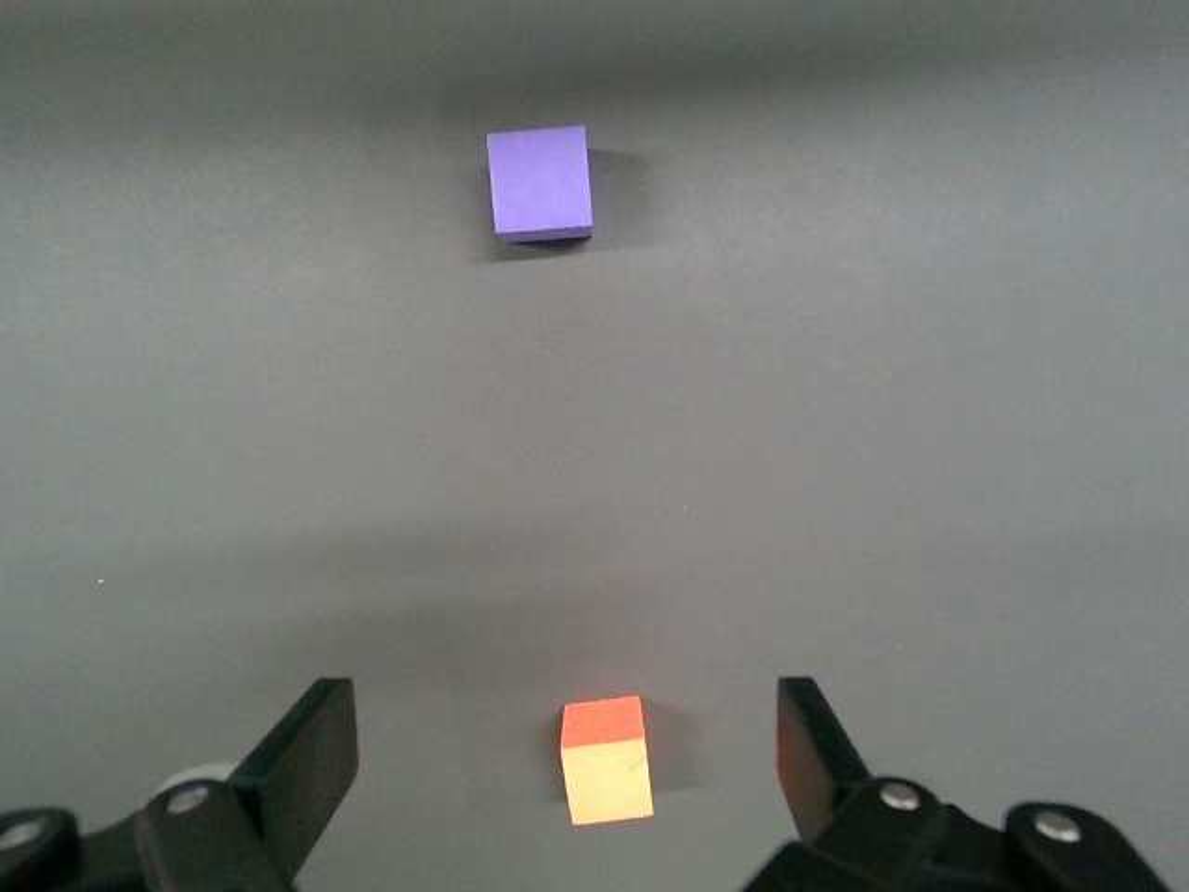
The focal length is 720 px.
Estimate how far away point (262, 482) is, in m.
0.541
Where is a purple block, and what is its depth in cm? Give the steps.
Pixel: (539, 166)
Edge pixels: (535, 131), (544, 238)
Size in the image = sqrt((544 - 535)**2 + (238 - 131)**2) = 107 px
Real size ~ 6.4 cm
Distance from the camera = focal length * real size / size in the image = 720 * 6.4 / 107 = 43.1 cm
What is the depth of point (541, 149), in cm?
44.3
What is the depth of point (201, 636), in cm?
56.4
